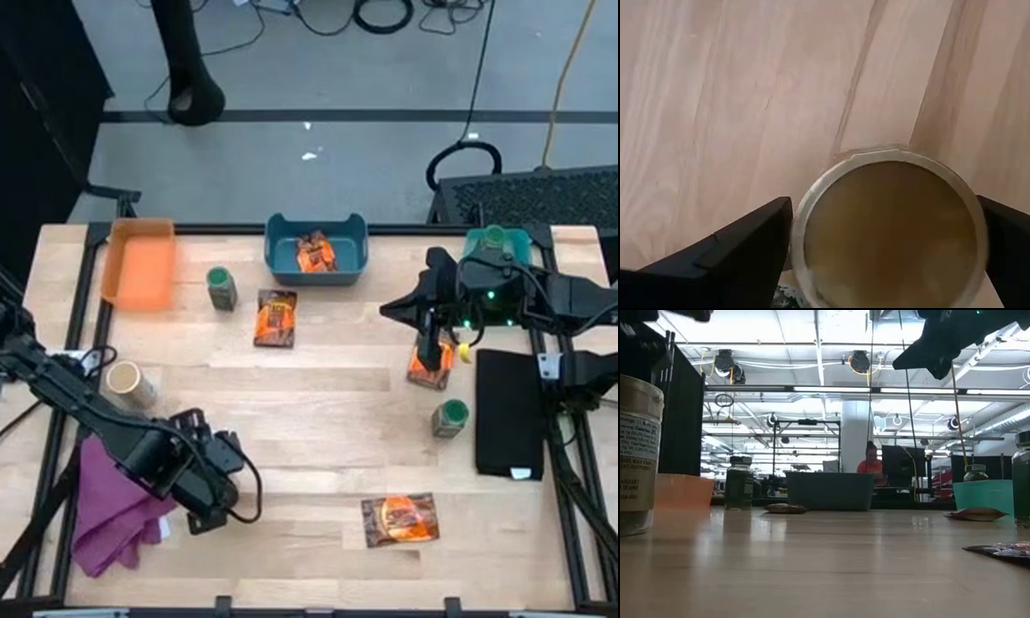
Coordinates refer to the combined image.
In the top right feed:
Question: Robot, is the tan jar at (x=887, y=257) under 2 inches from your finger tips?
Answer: yes

